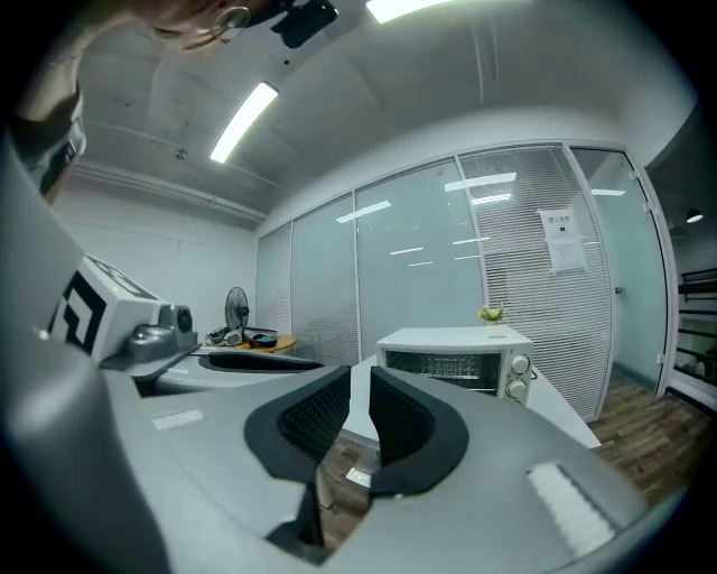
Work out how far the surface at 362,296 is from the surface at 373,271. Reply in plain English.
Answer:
Straight-line distance, the surface at 362,296 to the surface at 373,271: 26 cm.
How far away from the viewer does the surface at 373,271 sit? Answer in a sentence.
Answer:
Looking through the camera, the surface at 373,271 is about 157 cm away.
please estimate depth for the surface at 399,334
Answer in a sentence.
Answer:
The range from the camera to the surface at 399,334 is 59 cm.
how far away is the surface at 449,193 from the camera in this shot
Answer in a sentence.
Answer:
In camera coordinates, the surface at 449,193 has a depth of 123 cm.
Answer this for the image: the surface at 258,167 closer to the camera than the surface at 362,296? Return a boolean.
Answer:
False
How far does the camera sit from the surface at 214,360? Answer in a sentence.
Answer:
Seen from the camera, the surface at 214,360 lies at a depth of 10 cm.
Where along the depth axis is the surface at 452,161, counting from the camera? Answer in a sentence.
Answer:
In camera coordinates, the surface at 452,161 has a depth of 121 cm.
